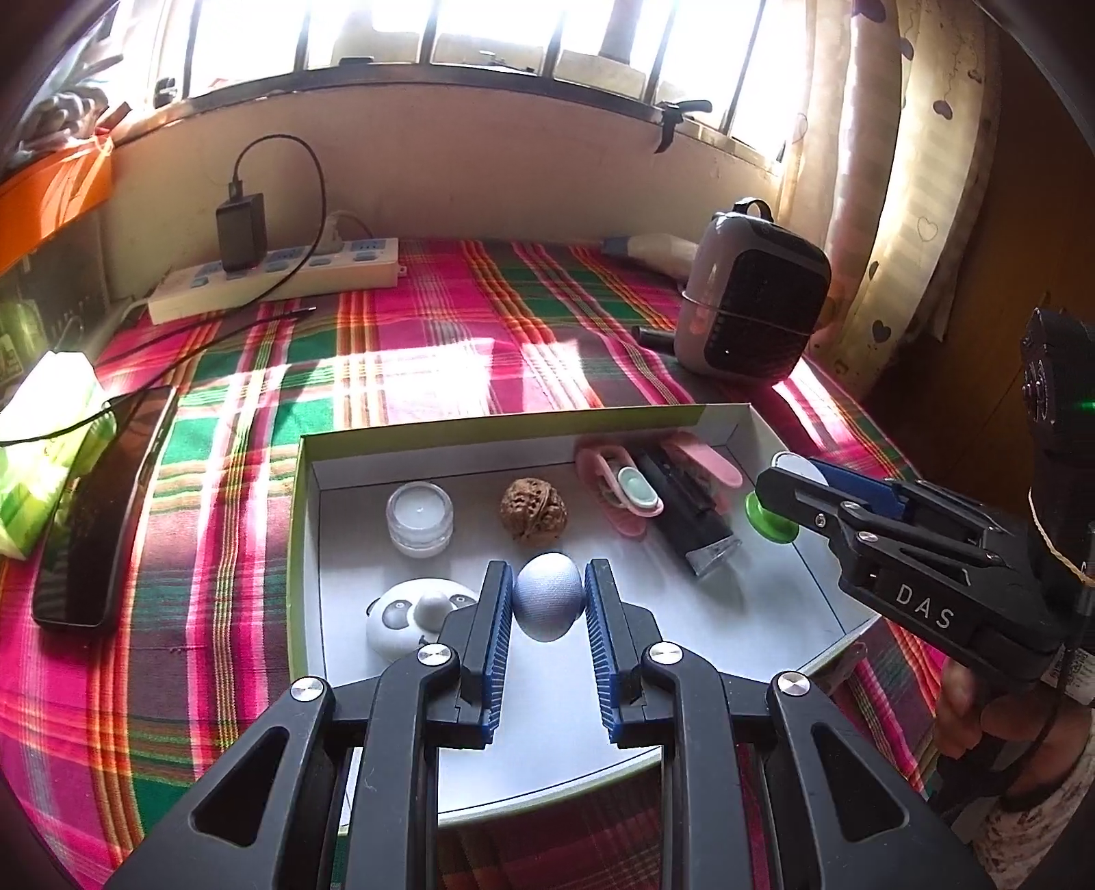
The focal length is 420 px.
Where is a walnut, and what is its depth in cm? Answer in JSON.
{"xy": [532, 509], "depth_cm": 16.4}
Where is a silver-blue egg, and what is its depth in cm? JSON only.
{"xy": [548, 595], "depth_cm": 10.7}
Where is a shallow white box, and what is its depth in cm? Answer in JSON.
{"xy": [308, 493], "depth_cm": 15.0}
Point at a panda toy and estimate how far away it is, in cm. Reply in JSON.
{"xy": [403, 617], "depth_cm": 12.5}
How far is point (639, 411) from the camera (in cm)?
20.6
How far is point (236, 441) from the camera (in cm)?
18.2
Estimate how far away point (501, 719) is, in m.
0.127
